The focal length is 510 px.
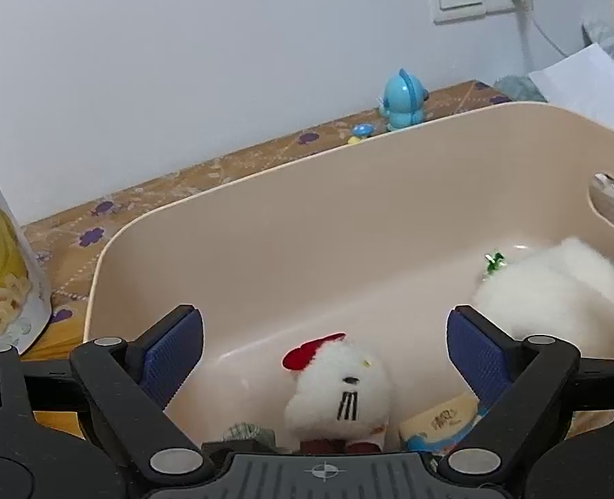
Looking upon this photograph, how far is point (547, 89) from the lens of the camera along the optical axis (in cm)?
34.9

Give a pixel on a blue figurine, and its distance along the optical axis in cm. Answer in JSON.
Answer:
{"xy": [404, 99], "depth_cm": 51.0}

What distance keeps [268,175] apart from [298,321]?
0.348 feet

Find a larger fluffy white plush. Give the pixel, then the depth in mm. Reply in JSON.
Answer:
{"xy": [565, 292], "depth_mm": 217}

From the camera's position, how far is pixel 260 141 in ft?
1.943

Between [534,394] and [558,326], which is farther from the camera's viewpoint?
[558,326]

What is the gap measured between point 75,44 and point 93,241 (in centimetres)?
20.6

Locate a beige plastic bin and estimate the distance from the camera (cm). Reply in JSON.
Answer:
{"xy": [260, 211], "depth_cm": 29.4}

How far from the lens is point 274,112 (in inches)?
22.81

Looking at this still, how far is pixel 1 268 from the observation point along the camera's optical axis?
1.155ft

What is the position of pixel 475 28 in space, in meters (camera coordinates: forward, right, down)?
(0.608, 0.227, -0.293)

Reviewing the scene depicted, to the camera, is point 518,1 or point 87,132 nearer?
point 87,132

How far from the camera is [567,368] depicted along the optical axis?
87 millimetres

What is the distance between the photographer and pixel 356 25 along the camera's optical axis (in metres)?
0.553

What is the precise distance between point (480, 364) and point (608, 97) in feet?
1.187

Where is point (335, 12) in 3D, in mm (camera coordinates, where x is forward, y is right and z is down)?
(536, 31, -271)

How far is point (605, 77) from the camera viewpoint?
37.3 cm

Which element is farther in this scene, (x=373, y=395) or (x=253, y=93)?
(x=253, y=93)

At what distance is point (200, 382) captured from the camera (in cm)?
31.5

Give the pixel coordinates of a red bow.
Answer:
(303,355)

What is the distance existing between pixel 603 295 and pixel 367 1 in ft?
1.499
